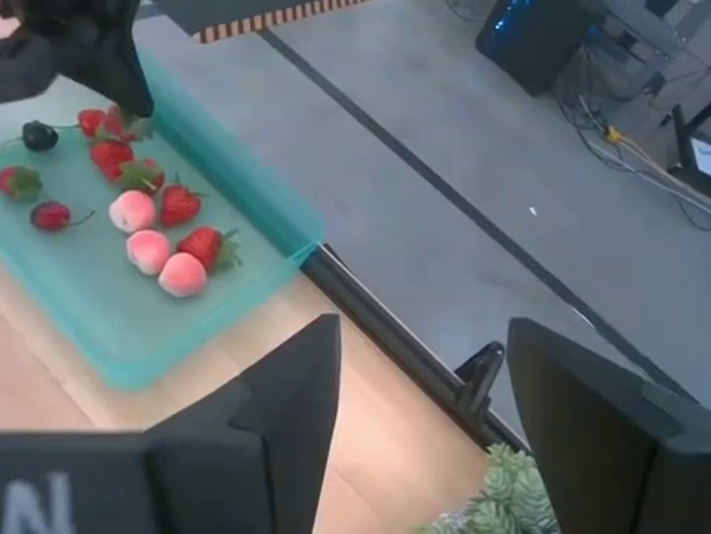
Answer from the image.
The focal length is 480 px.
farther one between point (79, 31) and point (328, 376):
Point (79, 31)
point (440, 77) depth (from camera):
91.2 inches
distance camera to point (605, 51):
92.5 inches
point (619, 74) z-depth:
94.1 inches
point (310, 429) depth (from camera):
3.2 inches
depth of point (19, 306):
13.5 inches
